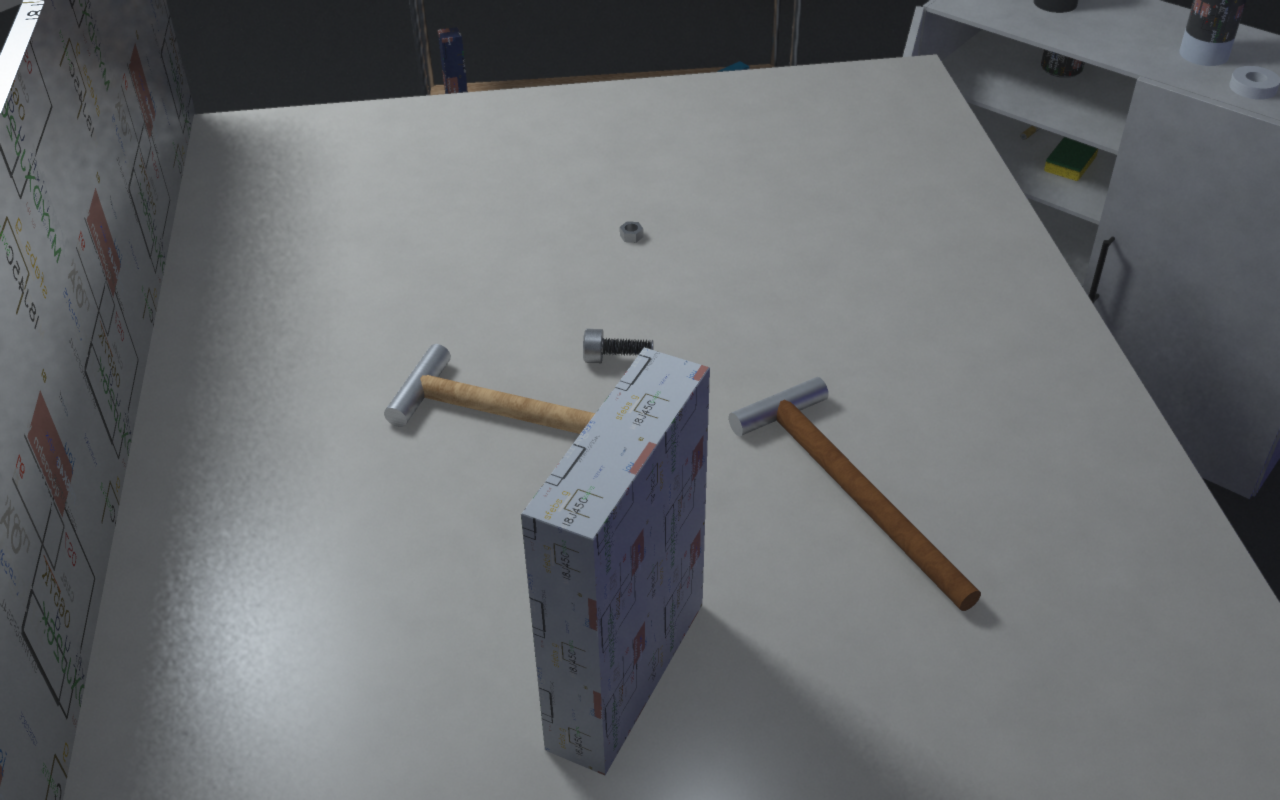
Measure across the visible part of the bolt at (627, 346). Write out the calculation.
Actual size ≈ 7.7 cm
Edge pixels: (583, 346), (653, 346)
Apparent size = 653 - 583 = 70 px
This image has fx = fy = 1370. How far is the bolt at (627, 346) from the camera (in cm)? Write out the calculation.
Distance from the camera = focal length * actual size / apparent size = 1370 * 7.7 / 70 = 150.7 cm
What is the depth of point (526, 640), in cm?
124.0
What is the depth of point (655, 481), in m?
1.027
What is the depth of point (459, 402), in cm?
145.7
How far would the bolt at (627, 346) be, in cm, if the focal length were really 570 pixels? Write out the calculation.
Distance from the camera = focal length * actual size / apparent size = 570 * 7.7 / 70 = 62.7 cm
